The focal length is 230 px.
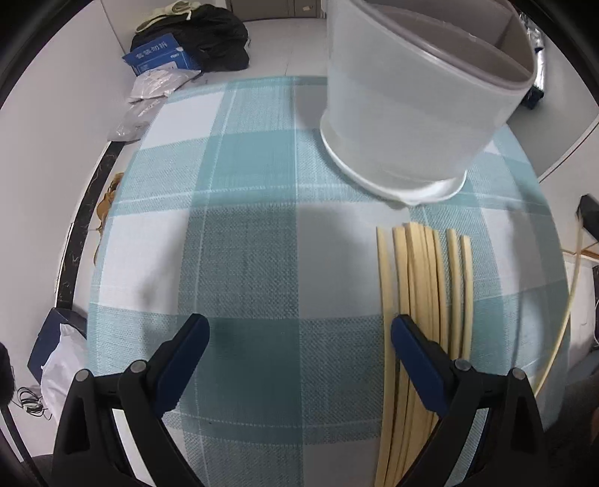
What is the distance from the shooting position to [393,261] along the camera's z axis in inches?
4.84

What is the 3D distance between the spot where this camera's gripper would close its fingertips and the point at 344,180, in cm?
8.8

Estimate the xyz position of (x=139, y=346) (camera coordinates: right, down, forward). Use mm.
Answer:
(-98, 56, 109)

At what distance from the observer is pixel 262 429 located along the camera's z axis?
9.5 cm

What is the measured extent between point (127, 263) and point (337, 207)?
5.64 inches

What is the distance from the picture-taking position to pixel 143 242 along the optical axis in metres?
0.129

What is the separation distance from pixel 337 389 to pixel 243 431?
57 millimetres

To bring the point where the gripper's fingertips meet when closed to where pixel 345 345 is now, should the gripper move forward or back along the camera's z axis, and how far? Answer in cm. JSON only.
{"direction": "back", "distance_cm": 2.1}

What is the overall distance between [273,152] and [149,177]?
0.101 metres

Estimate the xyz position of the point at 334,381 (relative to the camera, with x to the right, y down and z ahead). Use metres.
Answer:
(0.018, 0.064, 0.104)

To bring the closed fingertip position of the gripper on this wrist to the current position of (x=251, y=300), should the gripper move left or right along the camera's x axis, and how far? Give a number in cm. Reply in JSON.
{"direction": "left", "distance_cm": 2.5}

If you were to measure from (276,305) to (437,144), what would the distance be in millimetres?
113

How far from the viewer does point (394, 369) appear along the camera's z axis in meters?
0.103

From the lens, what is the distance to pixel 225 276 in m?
0.122

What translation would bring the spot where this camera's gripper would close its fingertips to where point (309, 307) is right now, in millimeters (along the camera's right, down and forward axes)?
(5, -8, -14)

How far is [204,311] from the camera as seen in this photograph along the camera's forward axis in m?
0.116

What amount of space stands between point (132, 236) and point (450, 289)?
211 mm

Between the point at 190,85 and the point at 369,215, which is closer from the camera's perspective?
the point at 369,215

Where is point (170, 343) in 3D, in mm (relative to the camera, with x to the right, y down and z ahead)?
(-52, 35, 78)

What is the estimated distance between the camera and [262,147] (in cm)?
15.1

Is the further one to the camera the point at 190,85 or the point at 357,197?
the point at 190,85

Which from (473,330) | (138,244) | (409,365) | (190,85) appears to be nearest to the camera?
(409,365)

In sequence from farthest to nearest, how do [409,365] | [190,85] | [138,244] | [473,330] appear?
[190,85] → [138,244] → [473,330] → [409,365]

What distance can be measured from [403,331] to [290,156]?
0.127 meters

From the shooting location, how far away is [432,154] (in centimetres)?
9.1

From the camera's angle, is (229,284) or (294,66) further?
(294,66)

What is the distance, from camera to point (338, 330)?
0.112 meters
